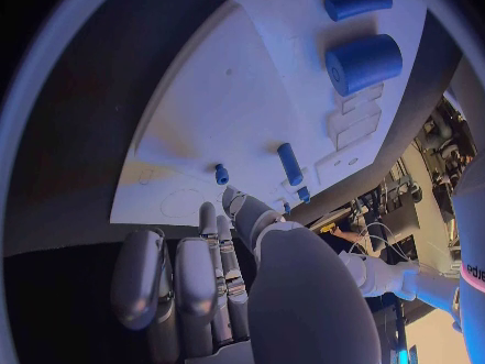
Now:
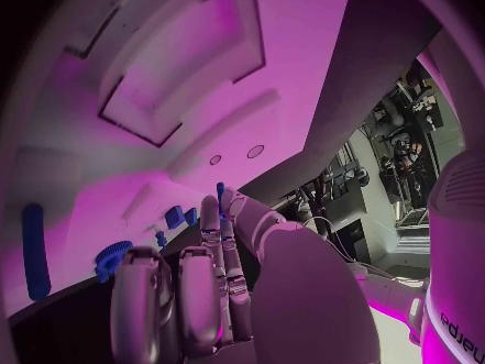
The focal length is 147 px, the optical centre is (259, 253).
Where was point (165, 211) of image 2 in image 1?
[299, 187]
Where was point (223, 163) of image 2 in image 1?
[337, 165]
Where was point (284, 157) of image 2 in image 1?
[360, 167]
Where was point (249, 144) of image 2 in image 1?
[351, 157]
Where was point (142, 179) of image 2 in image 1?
[305, 162]
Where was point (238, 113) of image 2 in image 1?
[353, 142]
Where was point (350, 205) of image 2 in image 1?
[403, 219]
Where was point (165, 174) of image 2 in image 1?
[314, 163]
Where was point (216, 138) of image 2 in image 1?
[343, 151]
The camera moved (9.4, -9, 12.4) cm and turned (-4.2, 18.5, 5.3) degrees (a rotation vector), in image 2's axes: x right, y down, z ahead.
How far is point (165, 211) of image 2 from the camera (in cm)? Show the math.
In image 1: (299, 187)
Lens distortion: too large to triangulate
Depth ≈ 15.8 cm
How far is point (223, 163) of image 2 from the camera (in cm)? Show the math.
In image 1: (337, 165)
Lens distortion: too large to triangulate
Depth ≈ 14.7 cm
